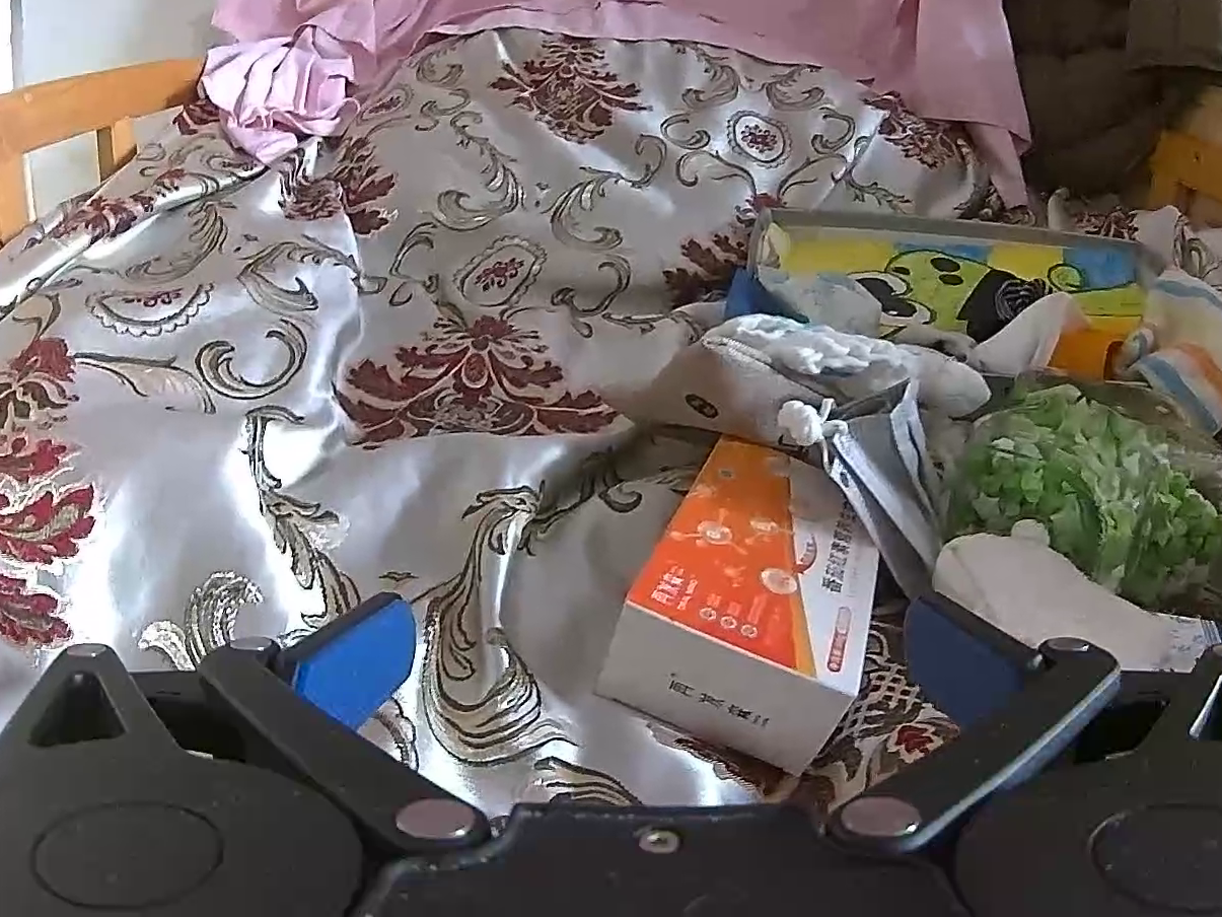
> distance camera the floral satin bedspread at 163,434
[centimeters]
The floral satin bedspread at 163,434 sits 24.4 cm from the camera.
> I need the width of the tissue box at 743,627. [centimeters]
The real-world width of the tissue box at 743,627 is close to 7.5 cm.
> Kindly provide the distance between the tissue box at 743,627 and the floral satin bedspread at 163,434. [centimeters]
A straight line from the tissue box at 743,627 to the floral satin bedspread at 163,434 would be 22.2 cm long.
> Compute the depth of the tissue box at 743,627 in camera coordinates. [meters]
The distance from the camera to the tissue box at 743,627 is 0.223 m.
